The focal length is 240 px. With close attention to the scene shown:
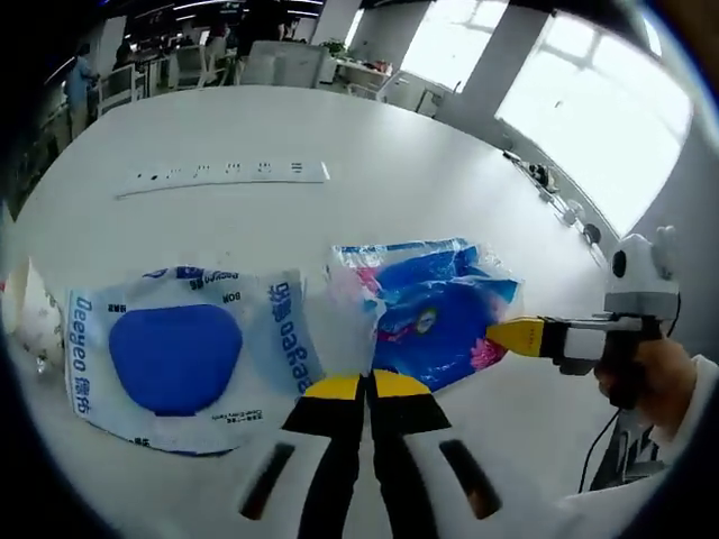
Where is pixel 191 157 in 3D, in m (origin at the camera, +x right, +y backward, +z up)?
(-0.243, -0.236, 0.152)

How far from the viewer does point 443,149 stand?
55.0 cm

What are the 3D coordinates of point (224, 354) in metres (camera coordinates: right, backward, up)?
(-0.090, -0.122, -0.055)

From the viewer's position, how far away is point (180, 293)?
136 mm

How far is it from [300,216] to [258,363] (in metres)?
0.151

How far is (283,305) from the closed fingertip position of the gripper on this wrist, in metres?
0.064

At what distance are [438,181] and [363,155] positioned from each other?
143 millimetres

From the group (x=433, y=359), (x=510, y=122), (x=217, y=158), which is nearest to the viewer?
(x=433, y=359)

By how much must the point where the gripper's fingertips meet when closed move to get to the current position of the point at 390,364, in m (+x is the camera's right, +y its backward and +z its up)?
(0.016, -0.007, -0.007)

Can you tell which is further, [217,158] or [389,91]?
[389,91]

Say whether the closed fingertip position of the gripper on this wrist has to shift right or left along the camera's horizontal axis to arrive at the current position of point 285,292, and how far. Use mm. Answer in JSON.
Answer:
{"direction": "left", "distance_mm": 53}

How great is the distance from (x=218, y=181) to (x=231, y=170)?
28 millimetres

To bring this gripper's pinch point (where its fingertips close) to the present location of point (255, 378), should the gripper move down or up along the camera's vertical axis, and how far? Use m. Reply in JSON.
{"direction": "down", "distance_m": 0.018}

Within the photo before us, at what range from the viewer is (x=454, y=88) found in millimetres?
2215

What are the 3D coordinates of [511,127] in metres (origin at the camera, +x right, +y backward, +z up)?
(1.410, -1.688, 1.362)

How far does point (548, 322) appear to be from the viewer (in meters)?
0.128

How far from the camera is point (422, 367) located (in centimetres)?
13.8

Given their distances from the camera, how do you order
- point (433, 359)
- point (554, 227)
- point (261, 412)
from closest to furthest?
point (261, 412) → point (433, 359) → point (554, 227)

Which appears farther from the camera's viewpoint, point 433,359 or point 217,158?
point 217,158

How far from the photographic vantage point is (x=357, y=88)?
80.25 inches

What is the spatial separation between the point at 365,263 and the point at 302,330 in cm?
5.8

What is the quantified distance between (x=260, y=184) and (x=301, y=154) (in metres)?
0.100

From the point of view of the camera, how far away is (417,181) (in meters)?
0.364

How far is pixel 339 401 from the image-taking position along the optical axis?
0.083m

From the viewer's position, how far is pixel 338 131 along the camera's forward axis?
40.3cm

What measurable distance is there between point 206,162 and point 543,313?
0.515 metres

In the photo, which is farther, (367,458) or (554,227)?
(554,227)
